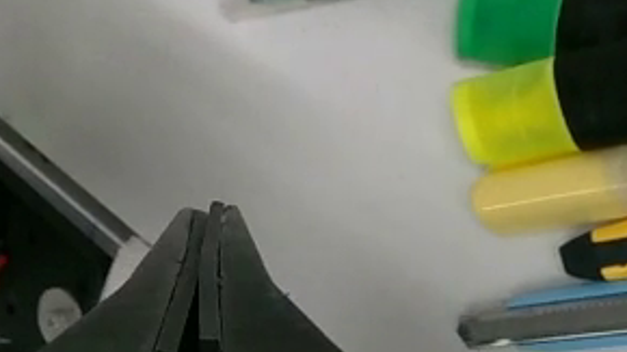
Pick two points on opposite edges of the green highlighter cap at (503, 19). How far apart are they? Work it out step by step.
Real size ≈ 2.8 cm
Opposite edges: (459, 16), (556, 24)
Size in the image = √((556 − 459)² + (24 − 16)²) = 97 px
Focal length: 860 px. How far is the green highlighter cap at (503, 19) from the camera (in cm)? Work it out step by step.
Distance from the camera = focal length × real size / size in the image = 860 × 2.8 / 97 = 24.8 cm
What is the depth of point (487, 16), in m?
0.250
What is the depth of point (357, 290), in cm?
29.6
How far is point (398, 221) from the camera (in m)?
0.285
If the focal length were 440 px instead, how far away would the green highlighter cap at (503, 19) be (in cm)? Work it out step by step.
Distance from the camera = focal length × real size / size in the image = 440 × 2.8 / 97 = 12.7 cm
